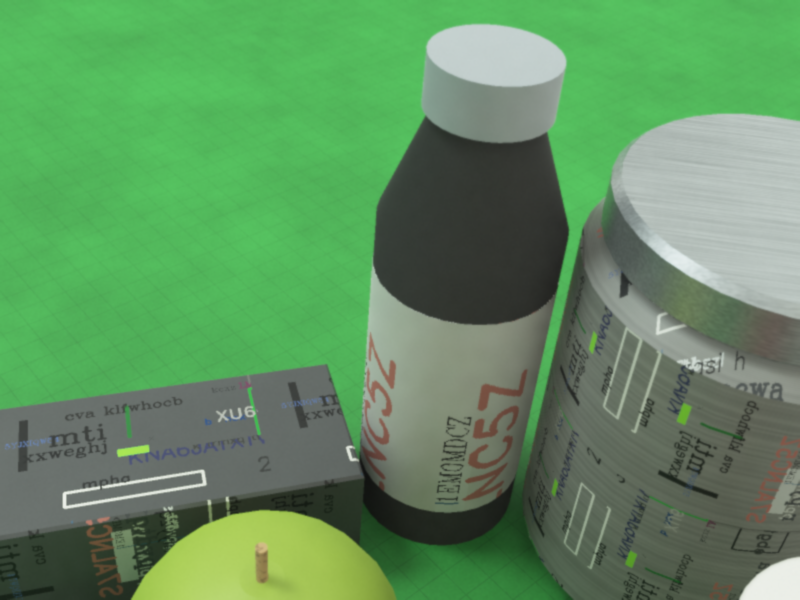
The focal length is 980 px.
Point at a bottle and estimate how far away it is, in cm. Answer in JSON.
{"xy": [463, 287], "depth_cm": 22.0}
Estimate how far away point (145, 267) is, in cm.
36.8
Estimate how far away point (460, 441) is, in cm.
25.2
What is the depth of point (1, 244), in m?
0.37
